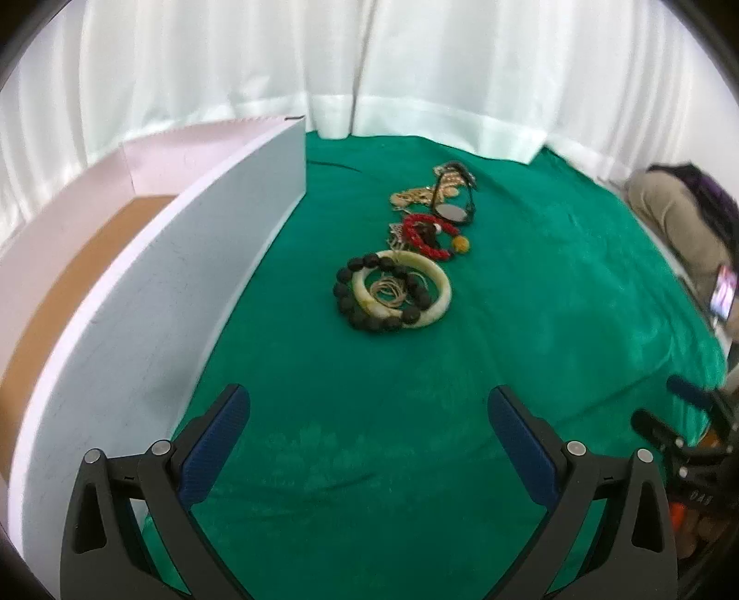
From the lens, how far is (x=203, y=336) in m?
0.159

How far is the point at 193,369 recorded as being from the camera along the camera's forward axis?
14.9cm

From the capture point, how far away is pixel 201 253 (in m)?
0.142

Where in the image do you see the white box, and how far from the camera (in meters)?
(161, 300), 0.113 meters

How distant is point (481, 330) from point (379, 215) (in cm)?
16.5

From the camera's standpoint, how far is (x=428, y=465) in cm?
13.6

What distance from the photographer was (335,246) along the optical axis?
25.4cm

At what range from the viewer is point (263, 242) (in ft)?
0.758

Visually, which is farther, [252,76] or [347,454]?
[252,76]

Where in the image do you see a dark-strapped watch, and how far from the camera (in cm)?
(454, 203), 33.1 cm

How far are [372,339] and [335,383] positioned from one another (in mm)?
41

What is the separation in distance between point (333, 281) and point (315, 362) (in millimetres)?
73

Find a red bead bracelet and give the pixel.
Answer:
(425, 240)

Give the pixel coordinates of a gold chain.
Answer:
(411, 198)

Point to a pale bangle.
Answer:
(439, 306)

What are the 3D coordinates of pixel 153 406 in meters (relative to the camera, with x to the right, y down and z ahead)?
(-0.111, 0.053, 0.109)

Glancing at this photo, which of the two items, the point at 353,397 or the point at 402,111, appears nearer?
the point at 353,397

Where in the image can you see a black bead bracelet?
(365, 318)

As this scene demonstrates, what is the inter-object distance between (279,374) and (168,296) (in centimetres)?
8.2

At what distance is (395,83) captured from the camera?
0.414m

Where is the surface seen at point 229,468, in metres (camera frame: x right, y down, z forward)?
(-0.075, 0.090, 0.123)

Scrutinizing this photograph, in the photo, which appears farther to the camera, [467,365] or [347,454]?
[467,365]

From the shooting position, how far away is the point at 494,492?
0.123m
